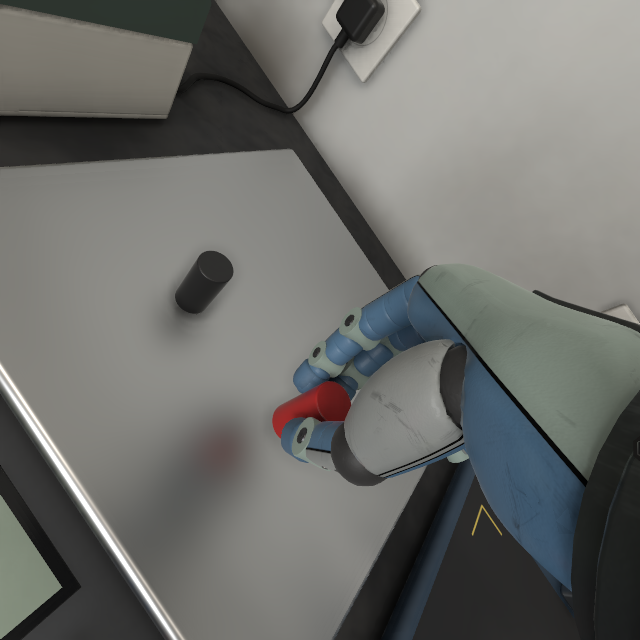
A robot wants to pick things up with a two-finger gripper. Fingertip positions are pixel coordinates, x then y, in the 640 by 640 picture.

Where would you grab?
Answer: [[163, 270], [228, 314]]

